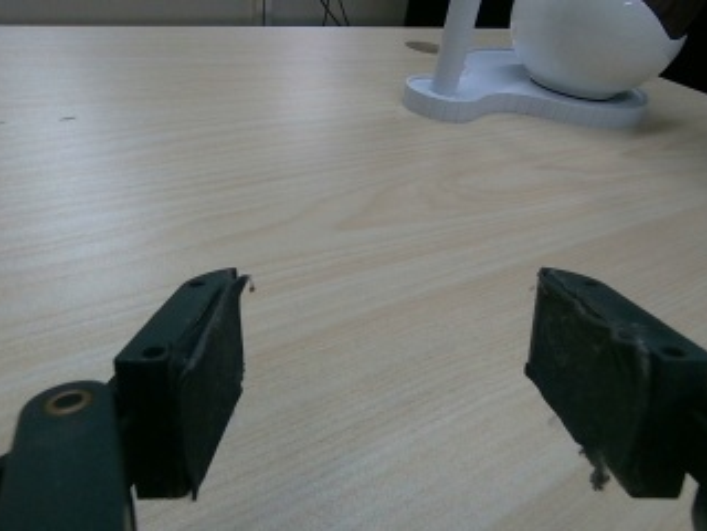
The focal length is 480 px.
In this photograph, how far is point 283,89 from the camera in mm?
353

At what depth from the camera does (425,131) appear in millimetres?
327

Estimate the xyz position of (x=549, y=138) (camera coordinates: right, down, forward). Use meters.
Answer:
(0.143, -0.093, 0.351)

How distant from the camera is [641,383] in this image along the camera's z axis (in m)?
0.068

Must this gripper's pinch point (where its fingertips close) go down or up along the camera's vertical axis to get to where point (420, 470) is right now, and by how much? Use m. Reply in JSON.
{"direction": "down", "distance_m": 0.050}

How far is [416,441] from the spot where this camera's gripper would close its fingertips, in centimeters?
5.2

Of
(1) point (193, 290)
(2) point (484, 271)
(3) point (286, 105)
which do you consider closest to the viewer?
(1) point (193, 290)

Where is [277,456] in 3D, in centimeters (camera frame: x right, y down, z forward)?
(-2.1, 5.2, 13.1)

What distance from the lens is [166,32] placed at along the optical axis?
0.430m

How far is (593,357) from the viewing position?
8.0 cm

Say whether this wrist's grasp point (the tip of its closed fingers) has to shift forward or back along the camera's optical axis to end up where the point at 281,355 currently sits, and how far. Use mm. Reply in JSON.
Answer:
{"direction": "forward", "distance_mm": 45}

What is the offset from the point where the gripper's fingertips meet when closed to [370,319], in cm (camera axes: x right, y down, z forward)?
(-0.2, 1.3, 6.4)

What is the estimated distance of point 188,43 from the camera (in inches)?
16.36

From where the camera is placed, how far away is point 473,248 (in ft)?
0.736

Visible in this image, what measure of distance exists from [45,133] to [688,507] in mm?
313

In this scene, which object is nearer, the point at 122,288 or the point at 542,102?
the point at 122,288

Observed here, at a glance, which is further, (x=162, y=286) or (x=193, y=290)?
(x=162, y=286)

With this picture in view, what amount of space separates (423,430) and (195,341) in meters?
0.091

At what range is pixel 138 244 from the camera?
192 millimetres

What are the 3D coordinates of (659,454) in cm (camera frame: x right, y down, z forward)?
(4.4, 2.7, 6.9)

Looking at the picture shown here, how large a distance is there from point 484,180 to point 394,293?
124 millimetres

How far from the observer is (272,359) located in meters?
0.157

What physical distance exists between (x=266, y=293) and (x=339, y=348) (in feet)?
0.120

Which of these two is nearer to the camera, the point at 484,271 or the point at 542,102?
the point at 484,271

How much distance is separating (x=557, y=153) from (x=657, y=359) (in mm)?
294

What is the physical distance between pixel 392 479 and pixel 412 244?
0.113 metres

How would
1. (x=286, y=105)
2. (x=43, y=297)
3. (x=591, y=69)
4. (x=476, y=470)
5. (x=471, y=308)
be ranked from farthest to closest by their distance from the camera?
1. (x=591, y=69)
2. (x=286, y=105)
3. (x=471, y=308)
4. (x=43, y=297)
5. (x=476, y=470)
